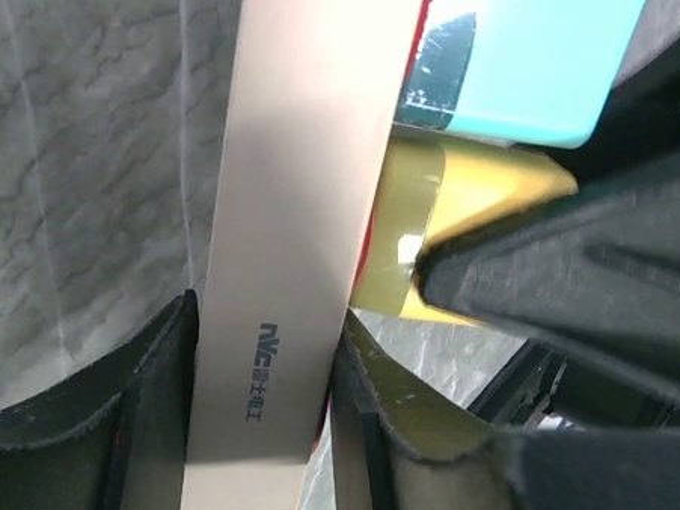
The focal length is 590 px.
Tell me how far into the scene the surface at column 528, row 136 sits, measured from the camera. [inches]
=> roughly 4.9 inches
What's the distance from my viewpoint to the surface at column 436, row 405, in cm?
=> roughly 8.7 centimetres
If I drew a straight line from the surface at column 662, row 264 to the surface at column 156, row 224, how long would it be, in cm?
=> roughly 12.2 centimetres
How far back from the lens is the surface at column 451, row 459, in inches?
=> roughly 1.6 inches
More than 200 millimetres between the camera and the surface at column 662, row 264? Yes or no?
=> no
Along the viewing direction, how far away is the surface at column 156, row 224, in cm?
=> roughly 15.9 centimetres
